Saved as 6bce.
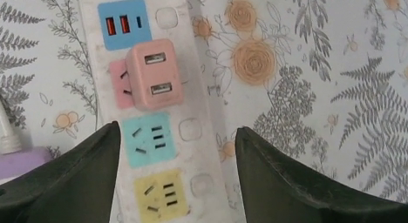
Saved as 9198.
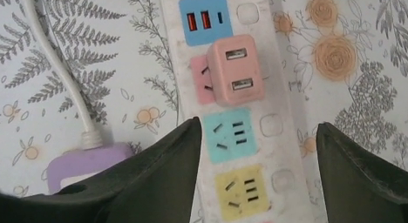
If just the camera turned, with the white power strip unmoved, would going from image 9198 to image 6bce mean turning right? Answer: Yes.
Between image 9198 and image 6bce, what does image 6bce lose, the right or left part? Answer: Left.
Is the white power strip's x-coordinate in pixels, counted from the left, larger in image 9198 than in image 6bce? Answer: Yes.
